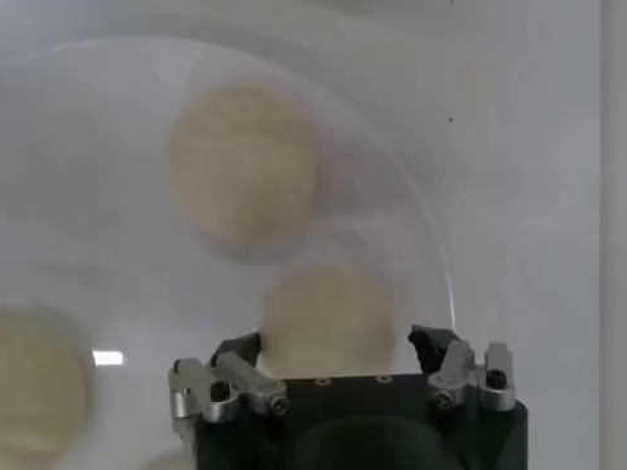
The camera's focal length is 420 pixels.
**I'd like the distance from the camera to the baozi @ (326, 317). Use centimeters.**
The camera sees the baozi @ (326, 317) at a depth of 26 centimeters.

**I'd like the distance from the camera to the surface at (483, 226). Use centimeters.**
The camera sees the surface at (483, 226) at a depth of 32 centimeters.

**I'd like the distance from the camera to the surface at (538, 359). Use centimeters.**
The camera sees the surface at (538, 359) at a depth of 32 centimeters.

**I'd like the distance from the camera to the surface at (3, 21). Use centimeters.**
The camera sees the surface at (3, 21) at a depth of 22 centimeters.

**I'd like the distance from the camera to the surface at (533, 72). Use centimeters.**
The camera sees the surface at (533, 72) at a depth of 35 centimeters.

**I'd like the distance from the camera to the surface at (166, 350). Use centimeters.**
The camera sees the surface at (166, 350) at a depth of 23 centimeters.

